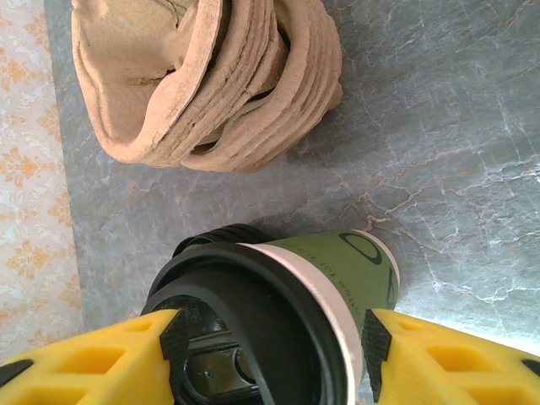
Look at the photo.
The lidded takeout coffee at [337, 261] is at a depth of 0.160 metres.
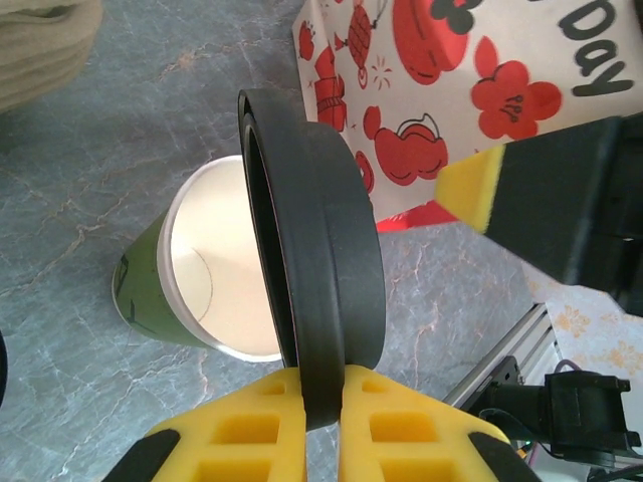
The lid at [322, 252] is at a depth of 0.068 metres.
